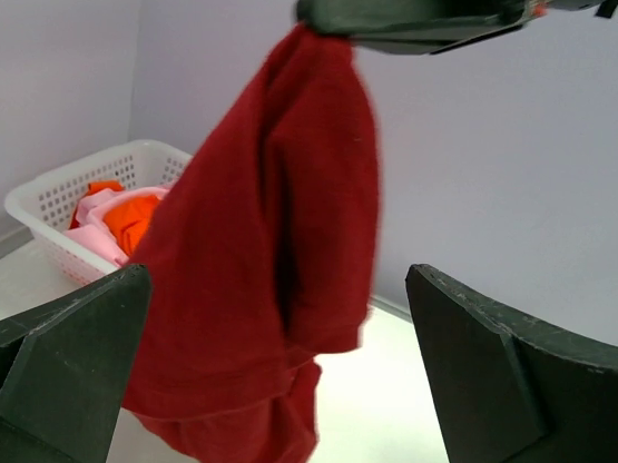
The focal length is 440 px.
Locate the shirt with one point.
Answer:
[270,230]

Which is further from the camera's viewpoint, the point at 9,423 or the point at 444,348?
the point at 444,348

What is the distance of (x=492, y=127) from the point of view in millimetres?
574

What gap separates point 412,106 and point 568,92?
184mm

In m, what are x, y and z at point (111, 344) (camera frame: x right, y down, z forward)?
(-0.054, 0.031, 0.118)

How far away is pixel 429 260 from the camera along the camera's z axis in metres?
0.698

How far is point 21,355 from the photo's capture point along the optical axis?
79 millimetres

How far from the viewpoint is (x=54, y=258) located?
1.658 ft

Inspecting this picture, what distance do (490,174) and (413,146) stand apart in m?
0.111

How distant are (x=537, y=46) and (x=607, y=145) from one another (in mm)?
153

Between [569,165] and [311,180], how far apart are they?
0.539 metres

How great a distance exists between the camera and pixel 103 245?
1.526 feet

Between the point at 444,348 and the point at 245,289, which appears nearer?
the point at 444,348

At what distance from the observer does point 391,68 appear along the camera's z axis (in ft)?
1.885

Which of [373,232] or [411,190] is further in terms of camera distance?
[411,190]

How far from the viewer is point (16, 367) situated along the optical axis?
0.254 feet

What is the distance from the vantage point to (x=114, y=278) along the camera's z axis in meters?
0.123

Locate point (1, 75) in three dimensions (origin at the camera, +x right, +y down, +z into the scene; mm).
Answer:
(-344, -175, 468)
